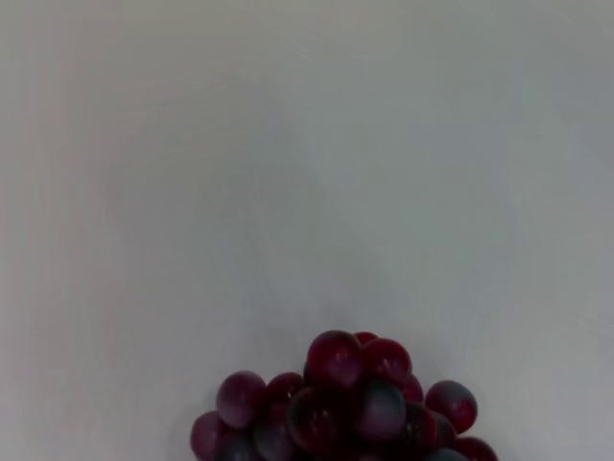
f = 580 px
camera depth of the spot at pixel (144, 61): 307 millimeters
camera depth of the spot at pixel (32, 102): 296 millimeters
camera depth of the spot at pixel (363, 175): 278 millimeters
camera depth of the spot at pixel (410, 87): 301 millimeters
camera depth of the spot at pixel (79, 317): 248 millimeters
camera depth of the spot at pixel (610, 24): 322 millimeters
